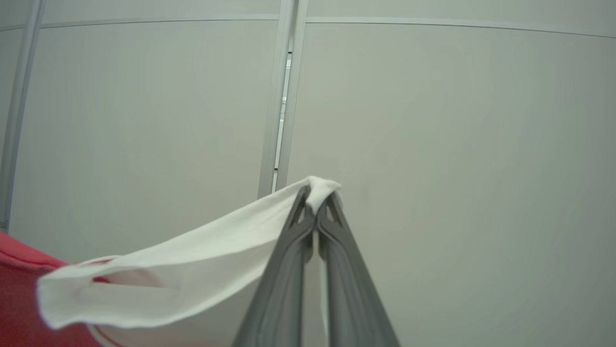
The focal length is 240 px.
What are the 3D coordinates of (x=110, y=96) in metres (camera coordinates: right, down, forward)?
(-0.480, -0.187, 0.564)

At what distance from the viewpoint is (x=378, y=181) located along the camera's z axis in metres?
0.505

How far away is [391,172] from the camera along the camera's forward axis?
1.649 feet

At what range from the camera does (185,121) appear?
54.9cm

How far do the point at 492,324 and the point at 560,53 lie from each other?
1.898 ft

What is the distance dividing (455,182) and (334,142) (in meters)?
0.264

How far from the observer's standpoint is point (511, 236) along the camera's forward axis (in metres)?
0.469

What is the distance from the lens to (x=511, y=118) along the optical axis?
18.77 inches

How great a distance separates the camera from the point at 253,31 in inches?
21.59

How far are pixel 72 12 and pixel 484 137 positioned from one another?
1.050 meters

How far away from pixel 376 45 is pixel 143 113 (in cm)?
56.2

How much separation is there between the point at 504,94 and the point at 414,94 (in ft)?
0.605

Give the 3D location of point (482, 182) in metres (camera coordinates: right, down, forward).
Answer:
(0.360, 0.020, 0.480)

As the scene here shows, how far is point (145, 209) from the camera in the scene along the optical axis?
55.3cm

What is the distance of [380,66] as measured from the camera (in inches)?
20.24

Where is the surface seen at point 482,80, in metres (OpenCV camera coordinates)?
(0.368, -0.193, 0.487)

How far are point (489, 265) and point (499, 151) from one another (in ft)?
0.771

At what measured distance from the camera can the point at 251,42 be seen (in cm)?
54.7
